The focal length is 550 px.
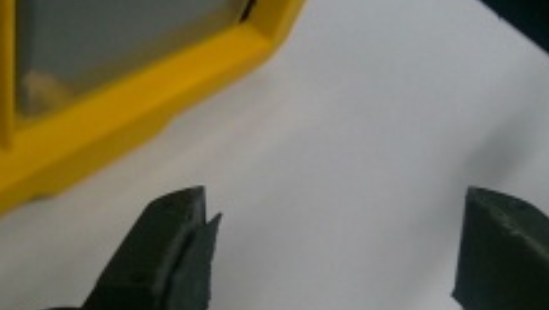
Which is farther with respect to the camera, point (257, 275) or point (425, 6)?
point (425, 6)

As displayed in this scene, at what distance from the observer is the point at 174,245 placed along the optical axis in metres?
0.08

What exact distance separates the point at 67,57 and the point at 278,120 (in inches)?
4.30

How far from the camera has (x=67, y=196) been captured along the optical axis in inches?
7.64

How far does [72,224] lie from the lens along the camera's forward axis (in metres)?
0.19

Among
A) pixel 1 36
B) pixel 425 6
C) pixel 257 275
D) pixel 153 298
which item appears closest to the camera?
pixel 153 298

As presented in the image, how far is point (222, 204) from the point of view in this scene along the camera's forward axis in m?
0.22

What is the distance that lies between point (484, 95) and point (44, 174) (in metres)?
0.26

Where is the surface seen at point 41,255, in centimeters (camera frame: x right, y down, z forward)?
(-7.5, 3.3, 17.8)

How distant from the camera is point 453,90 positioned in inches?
12.68

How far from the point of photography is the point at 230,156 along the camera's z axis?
232 mm

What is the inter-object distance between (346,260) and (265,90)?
0.09 m

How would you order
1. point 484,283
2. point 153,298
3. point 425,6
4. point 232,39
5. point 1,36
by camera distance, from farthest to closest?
point 425,6 > point 232,39 > point 1,36 > point 484,283 > point 153,298

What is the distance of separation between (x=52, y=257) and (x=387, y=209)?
141 millimetres

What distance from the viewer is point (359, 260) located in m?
0.22

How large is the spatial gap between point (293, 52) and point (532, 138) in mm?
152

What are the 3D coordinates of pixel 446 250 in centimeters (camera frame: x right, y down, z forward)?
(7.7, 4.3, 24.3)

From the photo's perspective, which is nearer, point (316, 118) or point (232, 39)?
point (232, 39)

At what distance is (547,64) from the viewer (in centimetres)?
38.7

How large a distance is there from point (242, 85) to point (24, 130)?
109 mm

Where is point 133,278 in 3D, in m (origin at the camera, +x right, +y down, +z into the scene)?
(-0.019, 0.016, 0.072)

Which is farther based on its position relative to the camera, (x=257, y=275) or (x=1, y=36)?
(x=257, y=275)

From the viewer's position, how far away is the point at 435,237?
24.6cm
